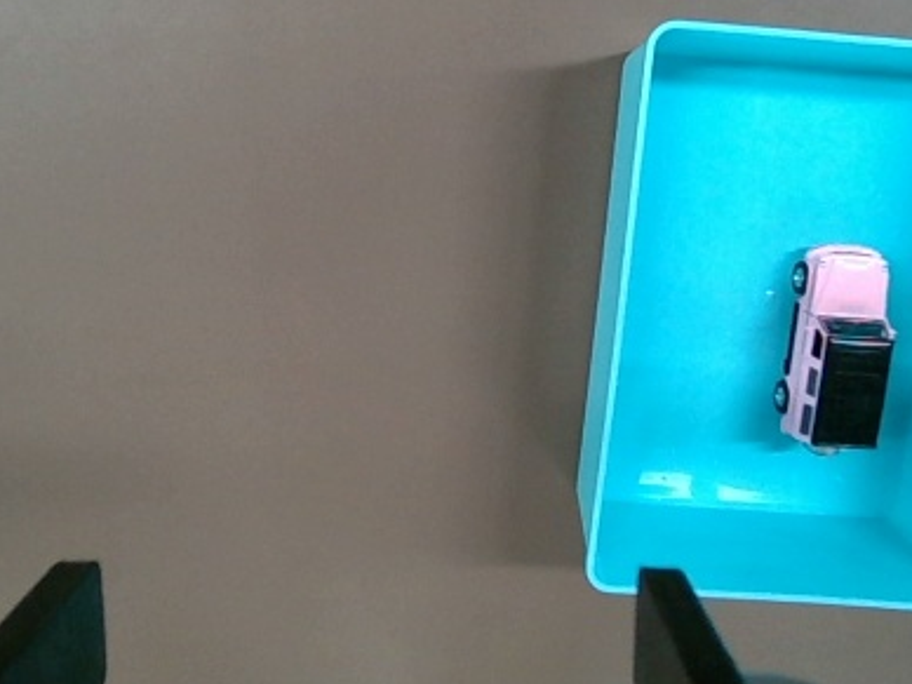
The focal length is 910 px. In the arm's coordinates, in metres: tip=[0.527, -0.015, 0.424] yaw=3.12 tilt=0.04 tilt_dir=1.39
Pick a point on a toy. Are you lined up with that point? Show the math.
Toy: pixel (833, 389)
Going straight down, the gripper lands at: (418, 255)
Error right in the picture ≈ 0.246 m
Error up in the picture ≈ -0.078 m
Picture right, in the arm's axes = (cos(yaw), sin(yaw)) = (cos(3.12), sin(3.12)) = (-1.000, 0.022)
Picture up, in the arm's axes = (-sin(yaw), cos(yaw)) = (-0.022, -1.000)
Move = error right × picture right + error up × picture up = 0.246 × (-1.000, 0.022) + (-0.078) × (-0.022, -1.000) = (-0.244, 0.083) m
Goal = tip + move = (0.527, -0.015) + (-0.244, 0.083) = (0.283, 0.068) m
Length of the move = √((-0.244)² + 0.083²) = 0.258 m
Lined up (within 0.02 m)? 0.258 ≥ 0.02, so no
